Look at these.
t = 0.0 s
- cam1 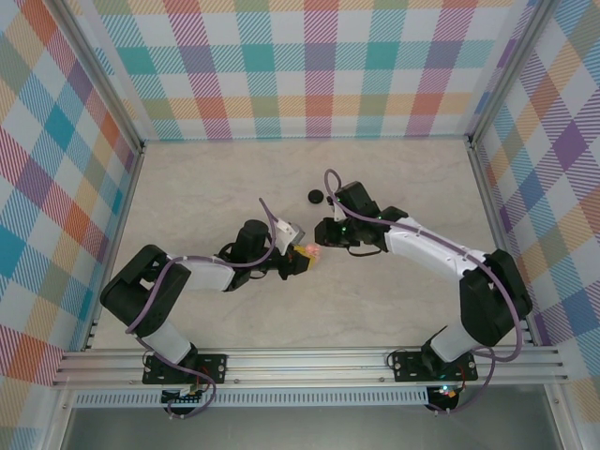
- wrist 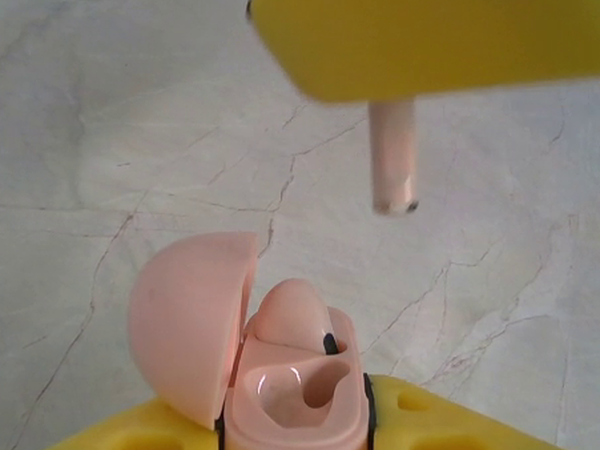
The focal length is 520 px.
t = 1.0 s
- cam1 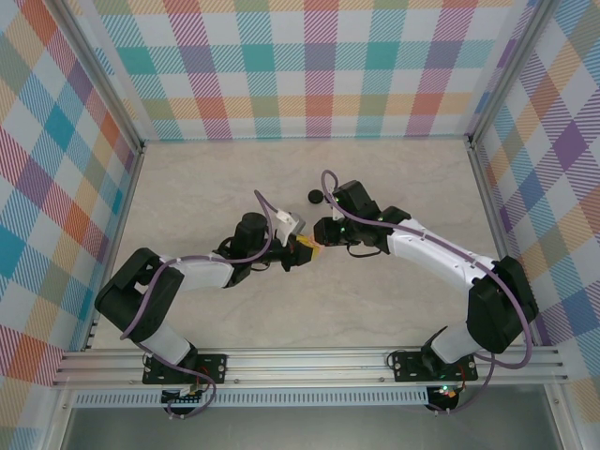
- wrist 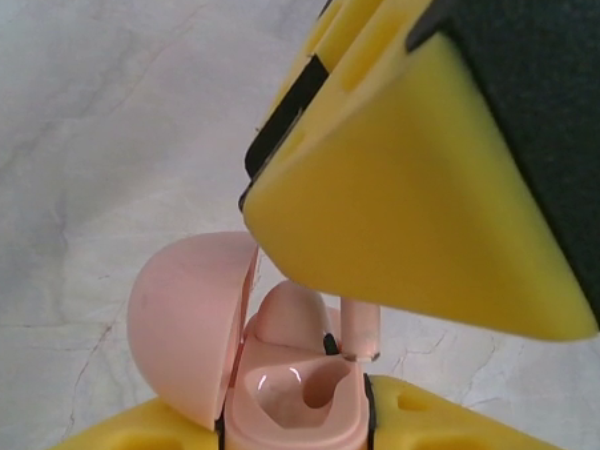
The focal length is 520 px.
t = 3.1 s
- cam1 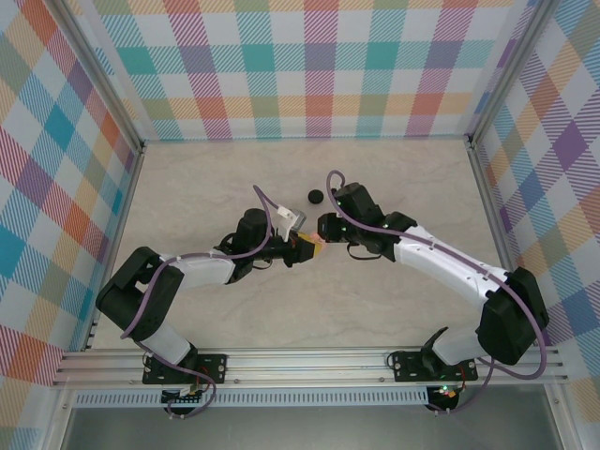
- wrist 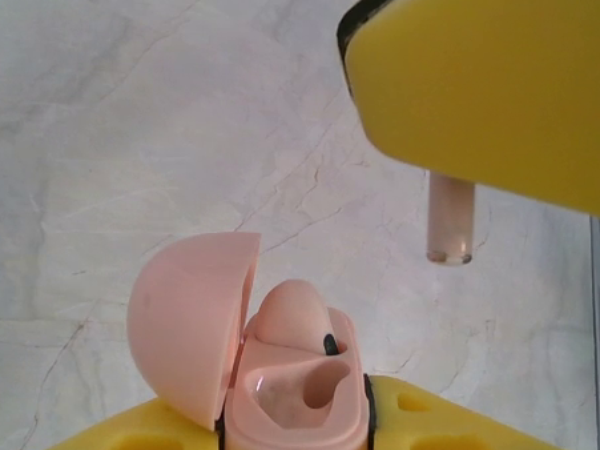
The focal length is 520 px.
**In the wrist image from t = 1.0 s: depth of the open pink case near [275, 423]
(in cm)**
6.7 centimeters

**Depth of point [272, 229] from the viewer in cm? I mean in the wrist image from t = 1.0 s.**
6.7 centimeters

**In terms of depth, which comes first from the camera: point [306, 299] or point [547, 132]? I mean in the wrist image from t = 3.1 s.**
Point [547, 132]

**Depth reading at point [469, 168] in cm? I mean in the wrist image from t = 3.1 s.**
5.6 centimeters

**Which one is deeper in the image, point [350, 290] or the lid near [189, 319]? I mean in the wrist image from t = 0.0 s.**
Point [350, 290]

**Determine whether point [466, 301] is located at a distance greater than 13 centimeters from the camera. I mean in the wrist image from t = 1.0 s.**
No

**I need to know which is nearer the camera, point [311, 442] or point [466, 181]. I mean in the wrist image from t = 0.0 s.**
Point [311, 442]

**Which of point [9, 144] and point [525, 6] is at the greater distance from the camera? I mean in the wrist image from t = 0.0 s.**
Point [9, 144]

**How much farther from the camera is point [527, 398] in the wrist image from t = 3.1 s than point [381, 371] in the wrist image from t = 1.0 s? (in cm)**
7.1 centimeters

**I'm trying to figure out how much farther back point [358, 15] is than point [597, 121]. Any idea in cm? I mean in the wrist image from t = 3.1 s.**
2.9 centimeters

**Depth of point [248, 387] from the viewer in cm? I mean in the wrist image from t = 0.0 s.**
7.2 centimeters

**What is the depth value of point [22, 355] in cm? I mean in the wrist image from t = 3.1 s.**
18.2 centimeters

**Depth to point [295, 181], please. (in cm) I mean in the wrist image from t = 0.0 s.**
22.8 centimeters

